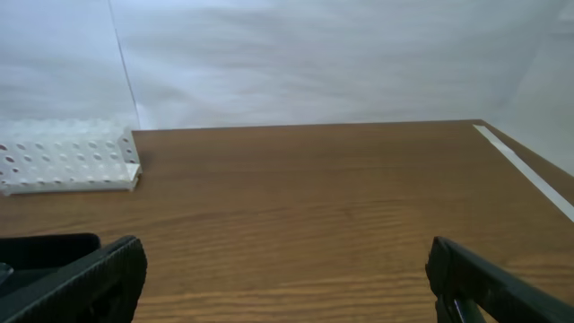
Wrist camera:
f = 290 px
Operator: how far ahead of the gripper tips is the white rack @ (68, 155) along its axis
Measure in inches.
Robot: 10.0 in ahead.
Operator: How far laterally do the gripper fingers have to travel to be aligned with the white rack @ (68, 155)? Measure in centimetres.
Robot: Approximately 32.0 cm to the left.
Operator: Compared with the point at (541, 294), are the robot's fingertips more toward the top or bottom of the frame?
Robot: The robot's fingertips are closer to the top edge than the point at (541, 294).
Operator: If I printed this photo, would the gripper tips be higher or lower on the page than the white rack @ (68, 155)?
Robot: The gripper tips are lower in the photo.
